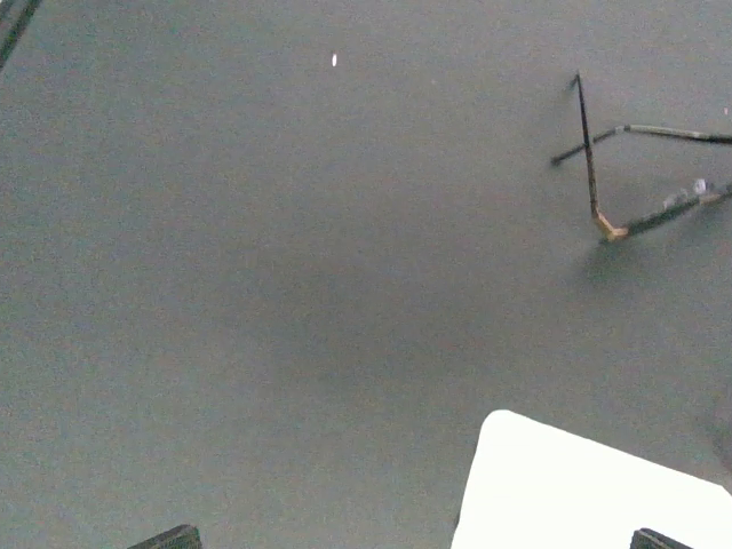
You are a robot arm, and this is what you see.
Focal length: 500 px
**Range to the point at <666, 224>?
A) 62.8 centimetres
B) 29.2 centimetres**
B) 29.2 centimetres

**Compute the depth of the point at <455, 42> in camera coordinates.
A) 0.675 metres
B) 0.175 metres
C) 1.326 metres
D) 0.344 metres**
D) 0.344 metres

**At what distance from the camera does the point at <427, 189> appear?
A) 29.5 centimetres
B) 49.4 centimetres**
A) 29.5 centimetres

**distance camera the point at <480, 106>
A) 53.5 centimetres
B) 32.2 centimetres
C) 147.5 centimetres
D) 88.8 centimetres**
B) 32.2 centimetres

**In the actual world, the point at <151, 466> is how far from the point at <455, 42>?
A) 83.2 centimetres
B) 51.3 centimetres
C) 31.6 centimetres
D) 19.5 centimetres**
C) 31.6 centimetres

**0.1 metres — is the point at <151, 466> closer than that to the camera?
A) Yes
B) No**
B) No

